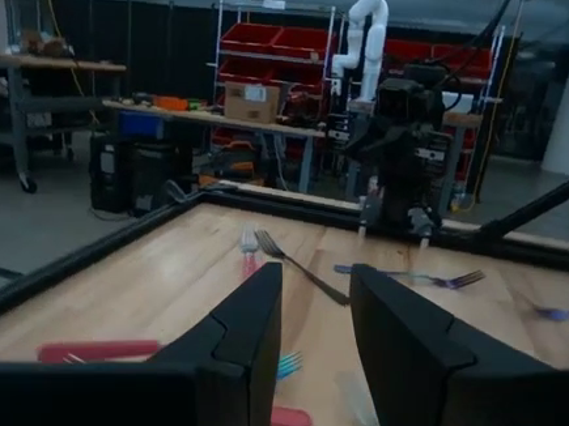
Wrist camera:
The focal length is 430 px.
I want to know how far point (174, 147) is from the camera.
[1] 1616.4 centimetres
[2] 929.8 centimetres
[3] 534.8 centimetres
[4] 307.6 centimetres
[4] 307.6 centimetres

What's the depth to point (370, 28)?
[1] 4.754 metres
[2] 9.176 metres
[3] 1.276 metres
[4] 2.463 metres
[4] 2.463 metres

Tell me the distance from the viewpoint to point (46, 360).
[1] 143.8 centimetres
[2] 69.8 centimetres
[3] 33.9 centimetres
[3] 33.9 centimetres

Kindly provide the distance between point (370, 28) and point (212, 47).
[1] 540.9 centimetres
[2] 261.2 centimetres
[2] 261.2 centimetres

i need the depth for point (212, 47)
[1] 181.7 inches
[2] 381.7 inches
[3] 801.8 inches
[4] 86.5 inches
[1] 181.7 inches

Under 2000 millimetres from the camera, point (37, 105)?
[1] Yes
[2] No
[2] No

